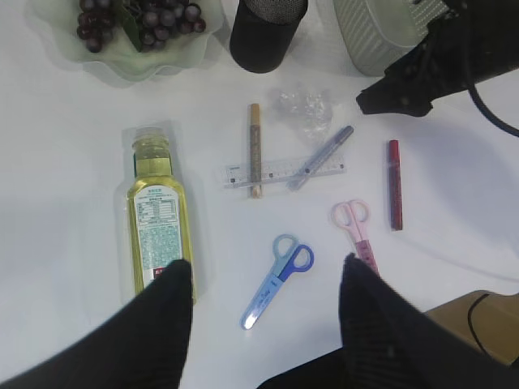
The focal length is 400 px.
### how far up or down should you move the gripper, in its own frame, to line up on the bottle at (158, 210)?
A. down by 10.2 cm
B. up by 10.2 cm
A

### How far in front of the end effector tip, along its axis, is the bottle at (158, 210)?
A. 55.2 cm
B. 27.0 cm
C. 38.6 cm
B

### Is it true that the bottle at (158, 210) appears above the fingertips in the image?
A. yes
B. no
A

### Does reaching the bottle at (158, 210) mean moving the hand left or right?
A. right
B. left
B

